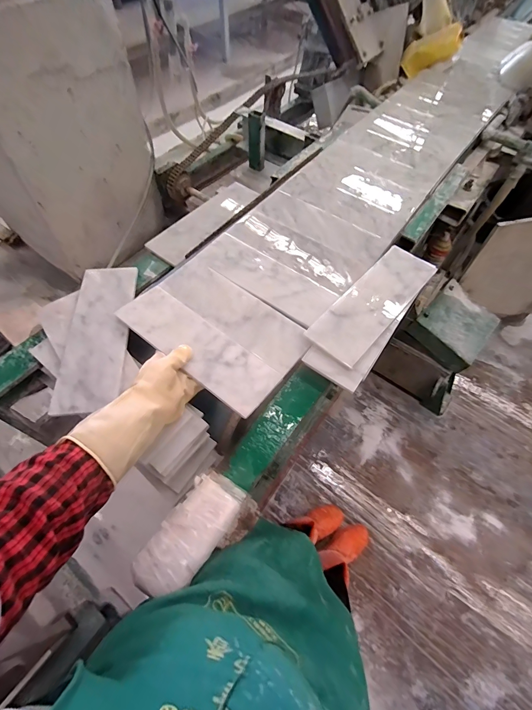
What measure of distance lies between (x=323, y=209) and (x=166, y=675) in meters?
0.816

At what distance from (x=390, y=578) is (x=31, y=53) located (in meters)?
1.900

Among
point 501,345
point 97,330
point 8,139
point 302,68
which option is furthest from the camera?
point 302,68

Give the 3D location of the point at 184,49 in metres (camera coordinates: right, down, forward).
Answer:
(-0.446, -1.675, 1.818)

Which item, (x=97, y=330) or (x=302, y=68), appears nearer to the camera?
(x=97, y=330)

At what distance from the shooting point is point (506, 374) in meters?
1.439

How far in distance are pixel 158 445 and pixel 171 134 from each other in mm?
2460

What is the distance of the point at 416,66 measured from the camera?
116.2 cm

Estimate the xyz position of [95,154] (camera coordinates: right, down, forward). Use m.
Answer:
(-0.649, -0.764, 1.261)

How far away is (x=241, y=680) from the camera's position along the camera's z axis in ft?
1.029

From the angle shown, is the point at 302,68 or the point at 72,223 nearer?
the point at 72,223

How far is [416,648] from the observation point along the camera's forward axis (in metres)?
0.953

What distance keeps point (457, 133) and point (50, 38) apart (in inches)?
48.19

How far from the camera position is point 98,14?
1.040m

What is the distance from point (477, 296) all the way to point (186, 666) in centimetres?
142.3

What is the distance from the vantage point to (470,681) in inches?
36.19

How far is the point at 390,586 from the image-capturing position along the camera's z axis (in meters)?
1.029

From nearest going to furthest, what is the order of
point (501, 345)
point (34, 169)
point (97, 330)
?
point (97, 330), point (34, 169), point (501, 345)

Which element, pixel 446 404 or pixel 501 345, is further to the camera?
pixel 501 345

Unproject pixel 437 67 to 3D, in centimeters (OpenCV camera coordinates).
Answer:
(60.1, -100.4, 115.9)

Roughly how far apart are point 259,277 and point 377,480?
2.926 feet

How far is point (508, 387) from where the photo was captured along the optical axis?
141.4 centimetres

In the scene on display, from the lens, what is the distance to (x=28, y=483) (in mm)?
313
